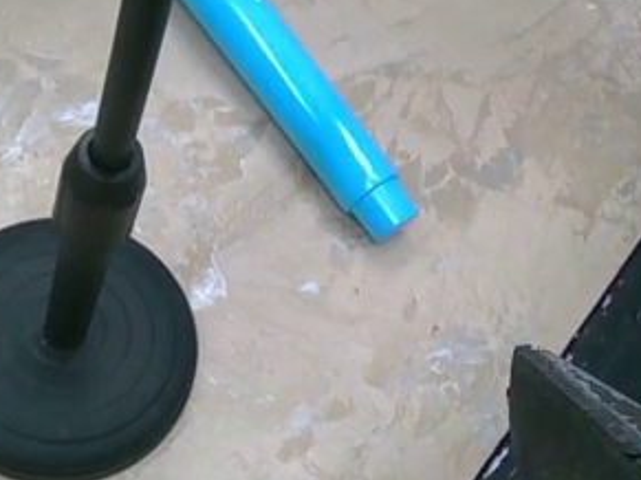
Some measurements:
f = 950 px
**Question:** What's the depth of the surface at <227, 205> in this frame?
[A] 70.9 cm
[B] 43.9 cm
**Answer:** B

**Question:** Between the surface at <272, 64> and the surface at <302, 5>, what's closest to the camera?
[A] the surface at <272, 64>
[B] the surface at <302, 5>
**Answer:** A

**Question:** Checking: how far is the surface at <302, 5> from the surface at <227, 205>?
[A] 43.7 cm
[B] 14.0 cm
[C] 24.7 cm
[D] 7.9 cm
**Answer:** B

